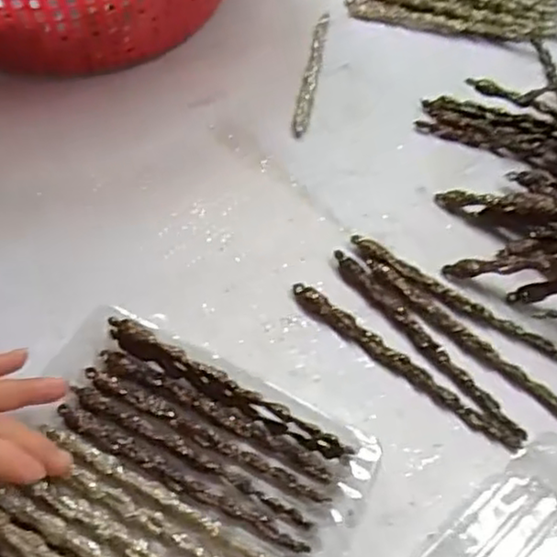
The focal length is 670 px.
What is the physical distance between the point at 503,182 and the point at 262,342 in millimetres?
213

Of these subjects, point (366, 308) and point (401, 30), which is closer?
point (366, 308)

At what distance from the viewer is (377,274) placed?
0.438 metres

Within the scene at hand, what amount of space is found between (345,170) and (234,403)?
203mm

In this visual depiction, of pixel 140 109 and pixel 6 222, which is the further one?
pixel 140 109

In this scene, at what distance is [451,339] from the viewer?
0.417 metres

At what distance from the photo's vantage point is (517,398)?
399mm

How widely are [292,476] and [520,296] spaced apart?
0.601ft

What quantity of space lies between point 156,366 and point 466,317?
191 millimetres

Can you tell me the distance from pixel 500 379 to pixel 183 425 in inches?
7.26

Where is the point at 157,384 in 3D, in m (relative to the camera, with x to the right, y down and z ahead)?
(-0.070, 0.060, 0.390)

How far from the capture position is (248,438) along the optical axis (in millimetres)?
376

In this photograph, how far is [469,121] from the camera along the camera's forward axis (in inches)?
20.23

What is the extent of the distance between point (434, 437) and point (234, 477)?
0.371 ft

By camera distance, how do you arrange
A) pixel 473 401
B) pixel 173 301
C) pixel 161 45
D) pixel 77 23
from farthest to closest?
pixel 161 45 → pixel 77 23 → pixel 173 301 → pixel 473 401

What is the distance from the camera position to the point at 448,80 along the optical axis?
542 millimetres

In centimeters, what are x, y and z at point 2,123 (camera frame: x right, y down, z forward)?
(-22.2, -12.4, 52.2)

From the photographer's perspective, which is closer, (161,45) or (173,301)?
(173,301)

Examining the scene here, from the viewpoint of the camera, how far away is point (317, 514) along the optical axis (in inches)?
13.96

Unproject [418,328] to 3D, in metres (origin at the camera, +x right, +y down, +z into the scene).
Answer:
(0.085, 0.029, 0.419)

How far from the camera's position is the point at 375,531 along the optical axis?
14.06 inches

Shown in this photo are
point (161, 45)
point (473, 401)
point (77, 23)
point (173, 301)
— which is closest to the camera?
point (473, 401)

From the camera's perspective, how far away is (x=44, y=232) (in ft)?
1.519
